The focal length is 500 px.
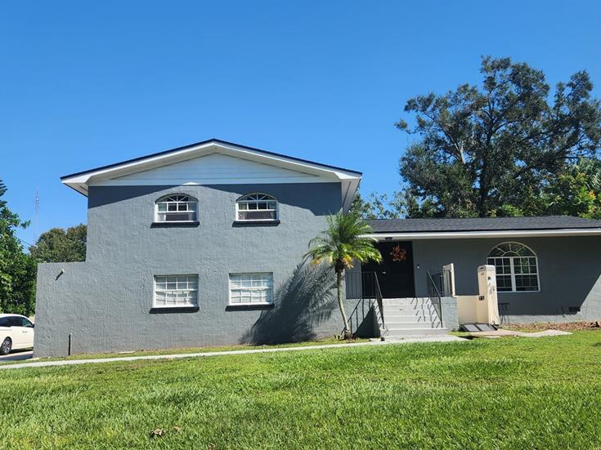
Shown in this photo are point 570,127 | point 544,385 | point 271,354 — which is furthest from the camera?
point 570,127

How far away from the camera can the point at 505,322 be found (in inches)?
637

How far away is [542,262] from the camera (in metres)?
16.8

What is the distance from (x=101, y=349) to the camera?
586 inches

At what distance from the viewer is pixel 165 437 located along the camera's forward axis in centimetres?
403

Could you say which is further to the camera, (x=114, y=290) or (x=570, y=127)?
(x=570, y=127)

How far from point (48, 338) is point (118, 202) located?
4411mm

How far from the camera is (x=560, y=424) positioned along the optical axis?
3.63m

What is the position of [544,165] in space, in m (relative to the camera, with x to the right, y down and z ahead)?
(17.89, -4.38, 35.66)

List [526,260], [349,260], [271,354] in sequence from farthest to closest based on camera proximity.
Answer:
1. [526,260]
2. [349,260]
3. [271,354]

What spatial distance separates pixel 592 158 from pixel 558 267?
22518 millimetres

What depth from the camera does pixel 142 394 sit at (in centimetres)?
597

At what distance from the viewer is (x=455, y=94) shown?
37.4m

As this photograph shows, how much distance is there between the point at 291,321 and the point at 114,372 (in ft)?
22.9

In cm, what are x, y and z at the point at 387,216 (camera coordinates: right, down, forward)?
(698, -71, 3968)

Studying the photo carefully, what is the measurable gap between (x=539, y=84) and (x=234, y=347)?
3171cm

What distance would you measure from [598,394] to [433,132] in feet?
117

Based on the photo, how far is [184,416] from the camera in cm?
463

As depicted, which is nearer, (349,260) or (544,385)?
(544,385)

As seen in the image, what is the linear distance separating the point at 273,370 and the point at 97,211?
33.8 ft

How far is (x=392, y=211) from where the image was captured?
40.1 meters

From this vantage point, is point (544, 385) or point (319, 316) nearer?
point (544, 385)

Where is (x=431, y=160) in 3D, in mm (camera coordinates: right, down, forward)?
(9847, -4841, 37058)
